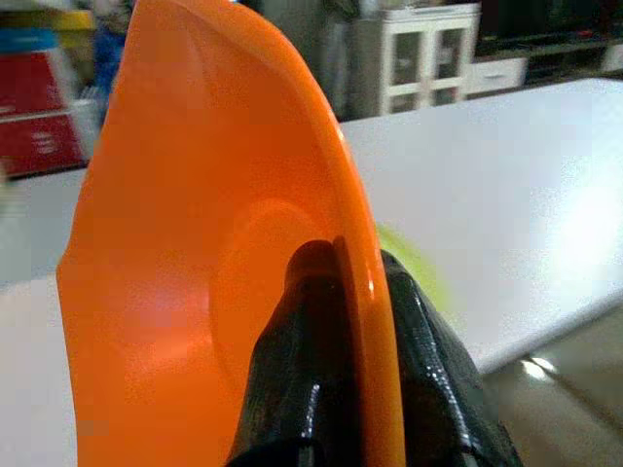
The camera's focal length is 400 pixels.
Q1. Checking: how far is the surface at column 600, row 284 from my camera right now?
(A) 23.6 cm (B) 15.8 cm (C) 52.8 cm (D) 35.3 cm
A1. D

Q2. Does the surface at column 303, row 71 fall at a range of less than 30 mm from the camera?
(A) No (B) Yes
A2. A

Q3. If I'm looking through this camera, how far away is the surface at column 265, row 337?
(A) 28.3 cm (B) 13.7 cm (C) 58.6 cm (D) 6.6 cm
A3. D

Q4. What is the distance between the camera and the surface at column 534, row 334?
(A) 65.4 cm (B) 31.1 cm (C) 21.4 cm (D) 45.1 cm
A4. B

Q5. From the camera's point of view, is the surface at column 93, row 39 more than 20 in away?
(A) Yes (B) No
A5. A

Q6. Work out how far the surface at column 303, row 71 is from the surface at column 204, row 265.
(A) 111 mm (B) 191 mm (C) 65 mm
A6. A

